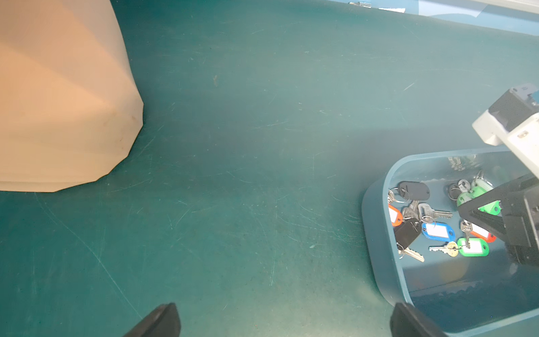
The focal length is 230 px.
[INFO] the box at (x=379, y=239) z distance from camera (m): 0.23
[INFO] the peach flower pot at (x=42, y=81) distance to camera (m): 0.12
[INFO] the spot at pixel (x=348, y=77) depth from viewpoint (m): 0.32
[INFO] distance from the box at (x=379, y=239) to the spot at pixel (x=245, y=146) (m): 0.18
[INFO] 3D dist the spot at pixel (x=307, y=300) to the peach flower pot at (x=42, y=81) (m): 0.26
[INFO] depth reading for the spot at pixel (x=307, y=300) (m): 0.24
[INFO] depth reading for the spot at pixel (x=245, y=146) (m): 0.27
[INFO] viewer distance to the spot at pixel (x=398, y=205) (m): 0.28
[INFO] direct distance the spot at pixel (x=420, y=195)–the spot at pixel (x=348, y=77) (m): 0.18
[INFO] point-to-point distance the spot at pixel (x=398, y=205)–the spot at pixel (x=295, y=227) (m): 0.14
